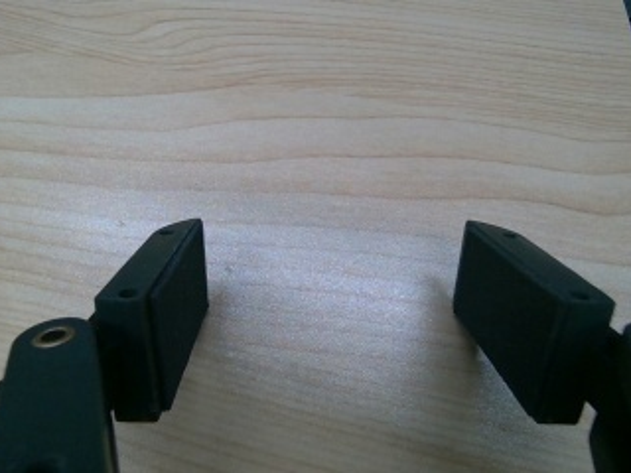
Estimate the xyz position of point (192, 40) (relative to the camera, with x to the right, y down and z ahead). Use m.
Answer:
(-0.045, -0.072, 0.154)

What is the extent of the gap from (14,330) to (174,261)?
0.06 metres

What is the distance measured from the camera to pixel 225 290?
110 millimetres

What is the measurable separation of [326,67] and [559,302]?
0.372 feet

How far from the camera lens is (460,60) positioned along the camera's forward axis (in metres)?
0.15

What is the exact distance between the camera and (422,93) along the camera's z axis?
0.15 metres

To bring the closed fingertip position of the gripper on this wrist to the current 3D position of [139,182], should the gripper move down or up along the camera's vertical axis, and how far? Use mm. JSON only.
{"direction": "up", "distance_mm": 22}

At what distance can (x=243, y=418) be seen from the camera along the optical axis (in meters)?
0.10

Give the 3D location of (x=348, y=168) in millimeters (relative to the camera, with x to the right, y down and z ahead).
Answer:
(10, -20, 129)

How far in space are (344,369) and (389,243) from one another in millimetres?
36

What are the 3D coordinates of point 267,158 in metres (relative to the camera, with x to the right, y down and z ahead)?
(-0.015, -0.024, 0.130)

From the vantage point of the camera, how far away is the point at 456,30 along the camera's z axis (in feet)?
0.53

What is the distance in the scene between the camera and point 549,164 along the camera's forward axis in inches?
5.27

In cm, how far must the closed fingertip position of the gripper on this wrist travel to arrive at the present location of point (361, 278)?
0.9

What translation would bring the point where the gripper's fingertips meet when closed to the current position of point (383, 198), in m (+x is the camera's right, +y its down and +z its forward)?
(0.016, -0.018, 0.013)

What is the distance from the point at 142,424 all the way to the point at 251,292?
0.04 m

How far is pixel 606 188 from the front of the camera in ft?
0.43

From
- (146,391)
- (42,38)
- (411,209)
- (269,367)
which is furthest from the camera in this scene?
(42,38)

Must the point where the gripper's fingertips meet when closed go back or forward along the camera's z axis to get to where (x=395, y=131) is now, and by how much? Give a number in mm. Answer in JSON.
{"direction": "forward", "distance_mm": 25}

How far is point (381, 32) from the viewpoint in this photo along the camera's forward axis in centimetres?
16.0

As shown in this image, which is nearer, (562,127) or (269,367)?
(269,367)

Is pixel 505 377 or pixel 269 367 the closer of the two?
pixel 505 377

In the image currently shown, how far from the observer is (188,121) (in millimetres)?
135

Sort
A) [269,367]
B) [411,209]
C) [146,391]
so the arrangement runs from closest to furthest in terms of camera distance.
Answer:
[146,391] < [269,367] < [411,209]

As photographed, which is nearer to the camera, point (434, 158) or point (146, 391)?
point (146, 391)
